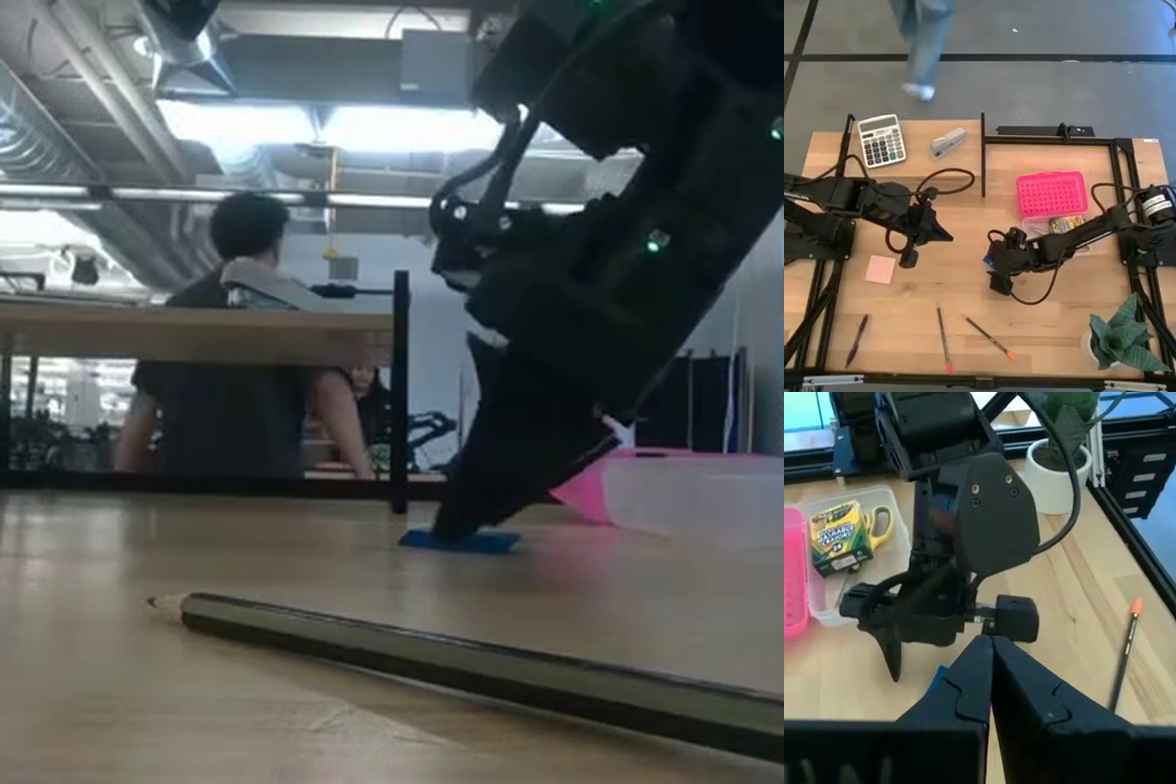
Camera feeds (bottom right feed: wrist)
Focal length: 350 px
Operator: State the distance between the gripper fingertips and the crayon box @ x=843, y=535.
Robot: Around 15.9 in
